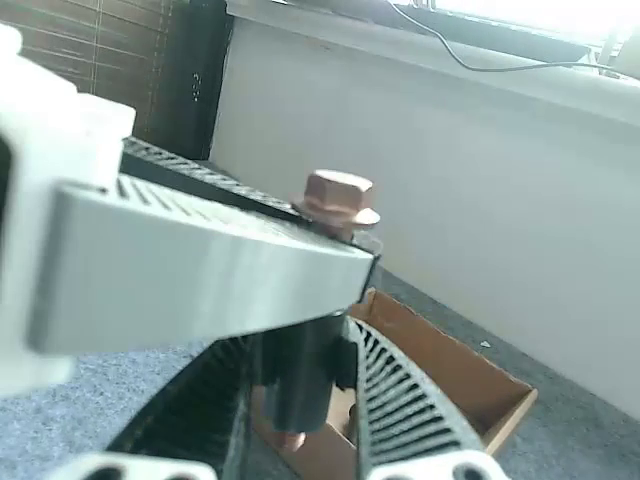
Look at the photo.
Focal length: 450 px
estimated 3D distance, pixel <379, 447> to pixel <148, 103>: 27.6 in
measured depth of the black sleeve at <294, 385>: 4.5 in
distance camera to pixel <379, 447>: 3.1 in
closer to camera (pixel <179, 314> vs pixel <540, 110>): pixel <179, 314>
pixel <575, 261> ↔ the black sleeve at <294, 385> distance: 15.6 in
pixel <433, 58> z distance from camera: 18.2 in
